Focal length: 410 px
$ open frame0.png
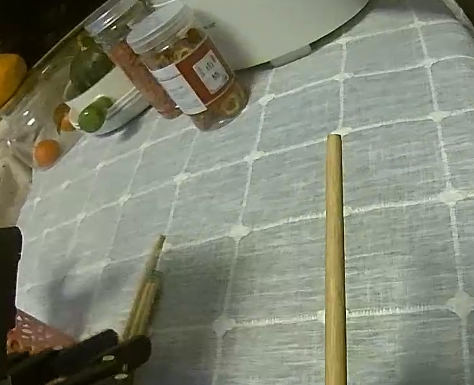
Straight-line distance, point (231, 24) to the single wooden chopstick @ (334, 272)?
Approx. 293 mm.

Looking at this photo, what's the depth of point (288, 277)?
Approx. 238 mm.

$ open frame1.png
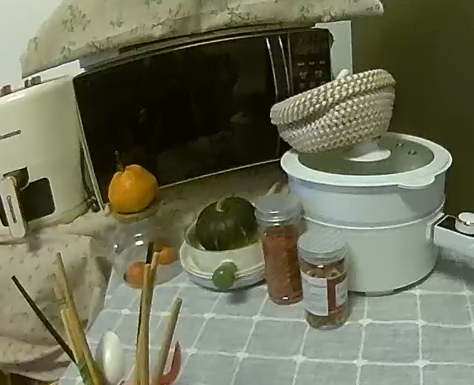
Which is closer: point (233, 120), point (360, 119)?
Point (360, 119).

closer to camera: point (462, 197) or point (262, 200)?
Point (262, 200).

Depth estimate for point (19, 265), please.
Approx. 719 mm.

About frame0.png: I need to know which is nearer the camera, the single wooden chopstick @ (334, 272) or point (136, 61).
The single wooden chopstick @ (334, 272).

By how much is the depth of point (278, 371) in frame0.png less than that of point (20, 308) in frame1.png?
516 mm.

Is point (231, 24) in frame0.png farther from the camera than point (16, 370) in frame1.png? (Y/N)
N.

